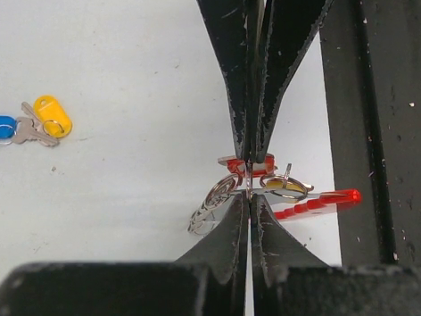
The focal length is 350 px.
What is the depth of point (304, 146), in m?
0.302
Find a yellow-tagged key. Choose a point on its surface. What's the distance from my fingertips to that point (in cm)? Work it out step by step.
Where the fingertips would meet: pixel (249, 200), depth ≈ 14.9 cm
Yellow-tagged key: pixel (52, 115), depth ≈ 31.4 cm
Forward = object depth - fingertip depth = 31.4 - 14.9 = 16.5 cm
Right of the fingertips ≈ -18.0 cm
Down from the fingertips ≈ -5.7 cm
Total distance = sqrt(forward^2 + right^2 + down^2) = sqrt(16.5^2 + (-18.0)^2 + (-5.7)^2) = 25.1 cm
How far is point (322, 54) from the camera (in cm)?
32.6
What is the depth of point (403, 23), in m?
0.321
